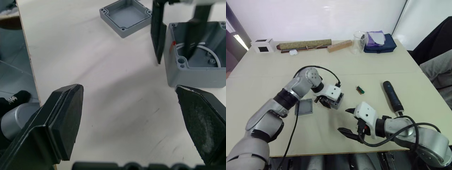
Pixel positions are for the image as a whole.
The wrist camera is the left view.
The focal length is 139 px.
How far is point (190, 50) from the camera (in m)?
0.166
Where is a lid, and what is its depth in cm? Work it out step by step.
Pixel: (125, 16)
Edges: (108, 25), (144, 6)
Apparent size = sqrt((144 - 108)^2 + (25 - 6)^2) = 41 px
Physical size: about 7.2 cm
Distance = focal length * physical size / apparent size = 139 * 7.2 / 41 = 24.4 cm
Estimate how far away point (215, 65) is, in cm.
18.5
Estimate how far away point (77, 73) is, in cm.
19.8
